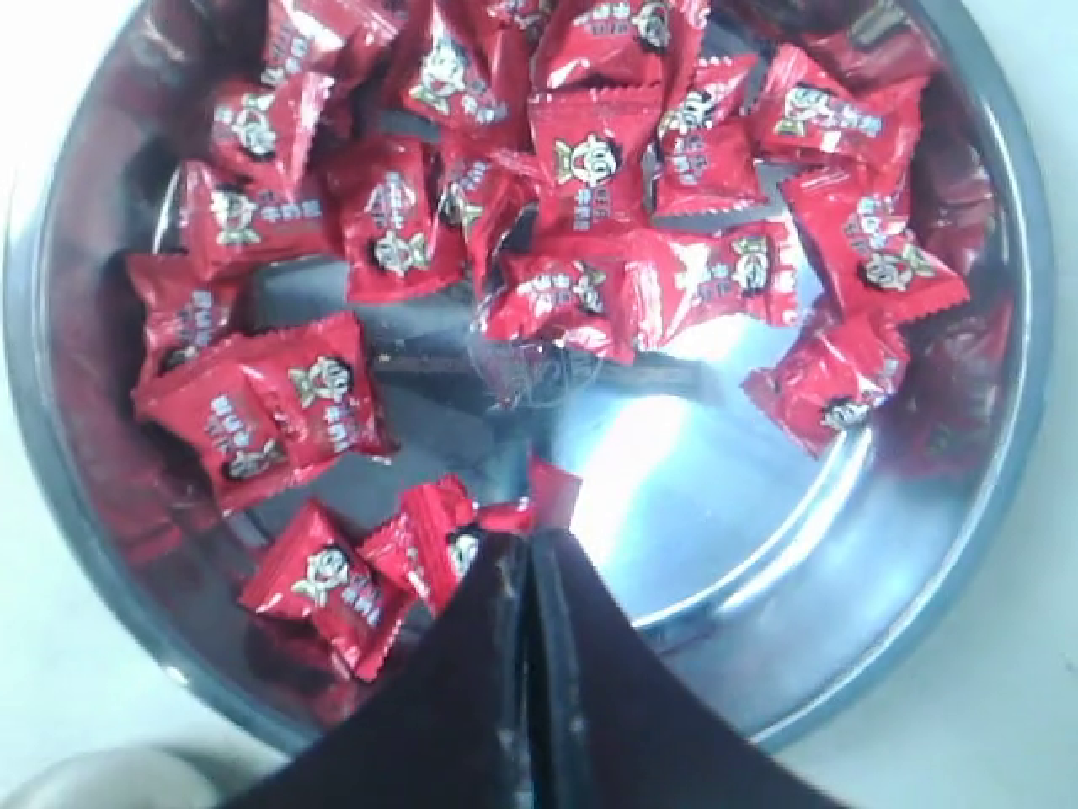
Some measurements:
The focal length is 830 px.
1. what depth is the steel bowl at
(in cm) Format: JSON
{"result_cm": 23.1}
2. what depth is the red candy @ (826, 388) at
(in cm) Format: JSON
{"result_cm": 21.1}
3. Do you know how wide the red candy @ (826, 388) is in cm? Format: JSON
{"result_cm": 2.6}
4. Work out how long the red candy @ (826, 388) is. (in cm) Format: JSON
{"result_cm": 3.7}
